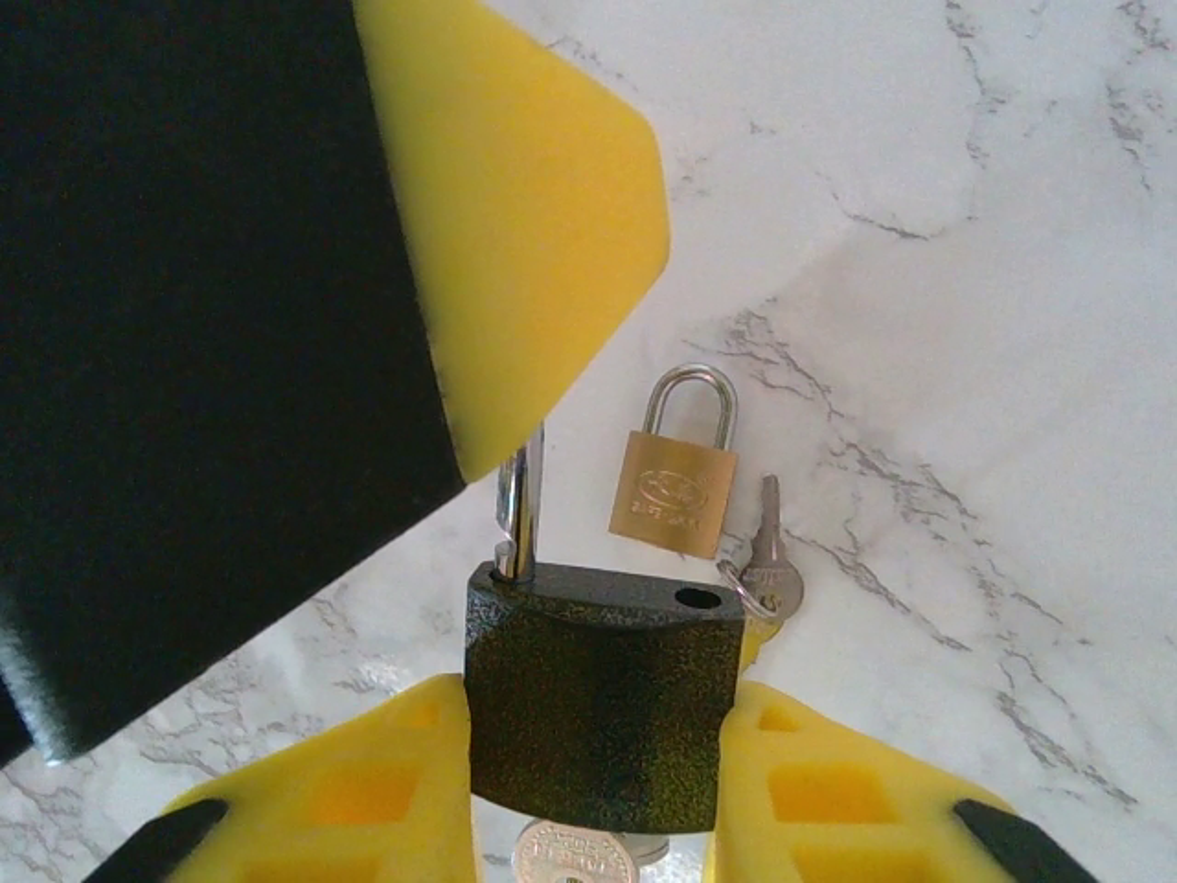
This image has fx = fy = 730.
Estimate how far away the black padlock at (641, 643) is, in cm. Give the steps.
True size ≈ 3.1 cm
Edges: (466, 614), (736, 659)
Size in the image = √((736 − 466)² + (659 − 614)²) = 274 px
Distance from the camera = focal length × true size / size in the image = 730 × 3.1 / 274 = 8.3 cm
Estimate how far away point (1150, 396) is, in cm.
14.3
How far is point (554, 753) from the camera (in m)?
0.081
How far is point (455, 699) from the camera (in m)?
0.085
